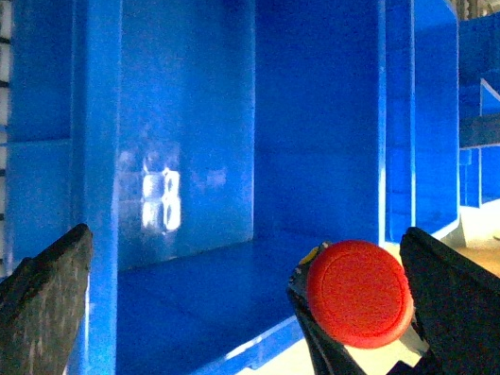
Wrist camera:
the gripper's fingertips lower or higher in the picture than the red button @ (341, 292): Higher.
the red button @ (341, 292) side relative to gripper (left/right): Right.
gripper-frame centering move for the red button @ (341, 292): Right by 0.038 meters, down by 0.038 meters.
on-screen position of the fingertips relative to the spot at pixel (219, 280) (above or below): Above.
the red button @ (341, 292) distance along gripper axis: 0.012 meters.
